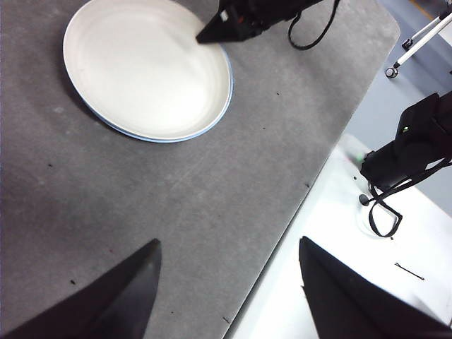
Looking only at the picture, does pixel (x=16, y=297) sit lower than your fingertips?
Yes.
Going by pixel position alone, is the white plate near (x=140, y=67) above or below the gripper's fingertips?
The white plate near (x=140, y=67) appears above the gripper's fingertips in the picture.
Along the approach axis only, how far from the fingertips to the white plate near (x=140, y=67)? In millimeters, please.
The fingertips would draw level with the white plate near (x=140, y=67) after a forward move of 343 mm.
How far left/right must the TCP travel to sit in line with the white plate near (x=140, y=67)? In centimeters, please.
Lining my fingers up with the white plate near (x=140, y=67) takes a sideways move of 12.1 cm to the left.
